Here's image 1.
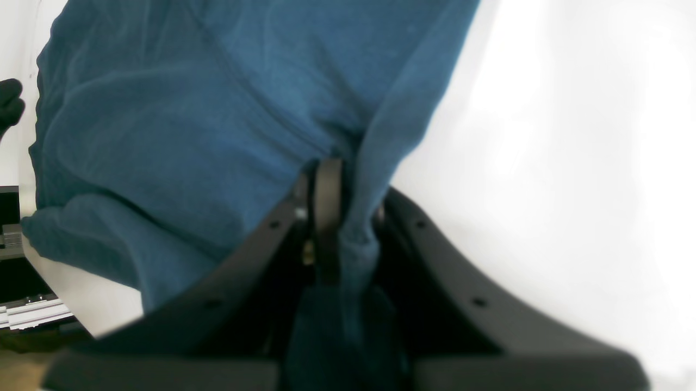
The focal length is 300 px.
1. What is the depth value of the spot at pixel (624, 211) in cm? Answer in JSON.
{"result_cm": 10.9}
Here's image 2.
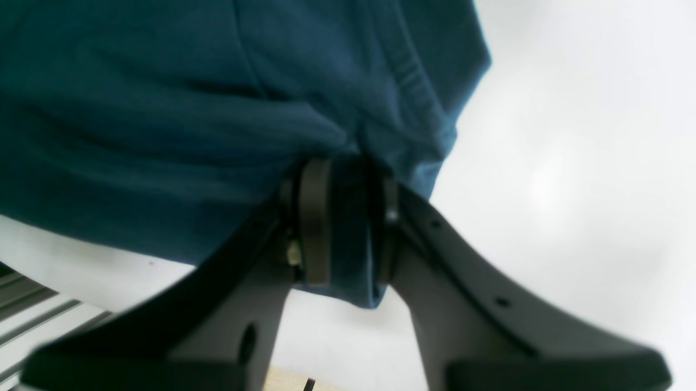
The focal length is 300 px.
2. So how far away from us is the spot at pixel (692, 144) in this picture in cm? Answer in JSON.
{"result_cm": 11.1}
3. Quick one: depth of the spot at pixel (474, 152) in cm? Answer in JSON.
{"result_cm": 12.4}
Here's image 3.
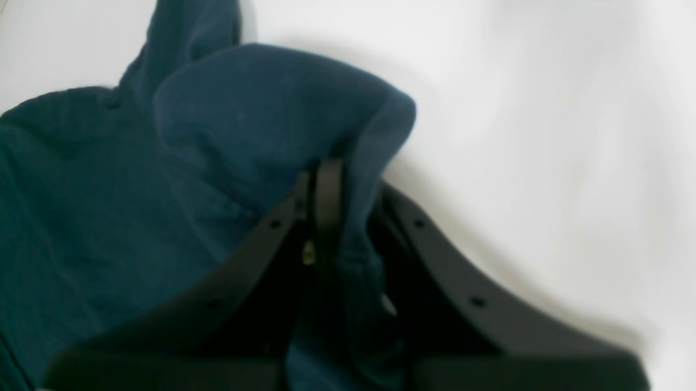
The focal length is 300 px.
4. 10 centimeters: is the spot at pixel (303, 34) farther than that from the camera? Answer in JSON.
{"result": true}
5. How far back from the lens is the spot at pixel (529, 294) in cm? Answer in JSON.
{"result_cm": 11.9}
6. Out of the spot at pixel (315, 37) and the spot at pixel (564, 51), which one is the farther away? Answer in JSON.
{"result": "spot at pixel (315, 37)"}
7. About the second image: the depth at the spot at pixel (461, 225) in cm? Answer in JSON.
{"result_cm": 13.2}
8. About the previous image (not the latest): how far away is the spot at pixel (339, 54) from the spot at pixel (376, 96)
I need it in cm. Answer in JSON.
{"result_cm": 1.9}
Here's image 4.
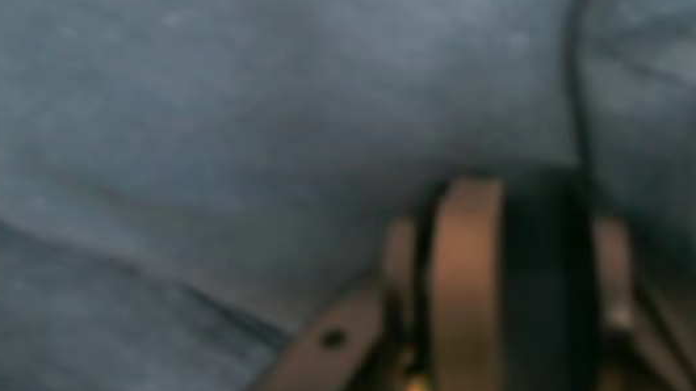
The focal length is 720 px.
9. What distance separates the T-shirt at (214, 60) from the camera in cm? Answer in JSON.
{"result_cm": 12.5}
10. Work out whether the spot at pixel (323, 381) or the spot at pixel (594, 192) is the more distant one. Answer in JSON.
{"result": "spot at pixel (594, 192)"}
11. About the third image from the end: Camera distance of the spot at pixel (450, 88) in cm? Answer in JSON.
{"result_cm": 10.5}
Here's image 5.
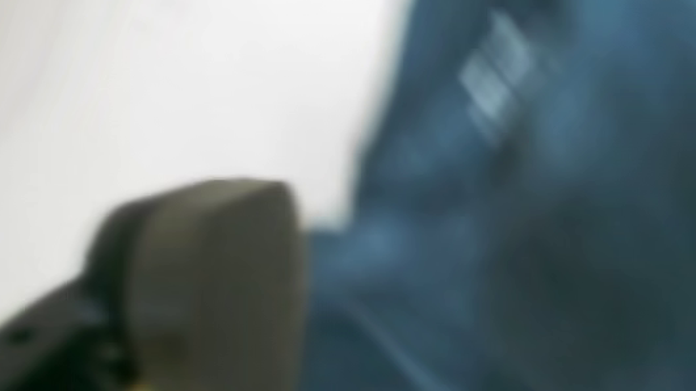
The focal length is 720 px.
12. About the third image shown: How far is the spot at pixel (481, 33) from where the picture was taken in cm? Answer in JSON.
{"result_cm": 12.9}
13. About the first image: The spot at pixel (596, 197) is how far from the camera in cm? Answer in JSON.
{"result_cm": 11.3}
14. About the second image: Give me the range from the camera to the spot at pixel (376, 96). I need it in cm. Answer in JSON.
{"result_cm": 10.3}
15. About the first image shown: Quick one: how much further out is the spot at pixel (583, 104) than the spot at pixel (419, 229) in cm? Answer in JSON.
{"result_cm": 3.4}
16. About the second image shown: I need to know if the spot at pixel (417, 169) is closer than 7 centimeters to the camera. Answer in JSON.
{"result": false}
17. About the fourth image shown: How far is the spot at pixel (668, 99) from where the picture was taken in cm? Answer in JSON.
{"result_cm": 9.6}
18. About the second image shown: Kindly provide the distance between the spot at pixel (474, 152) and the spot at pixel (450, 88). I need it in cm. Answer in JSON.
{"result_cm": 3.3}
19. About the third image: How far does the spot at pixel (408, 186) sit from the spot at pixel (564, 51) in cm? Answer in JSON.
{"result_cm": 8.2}
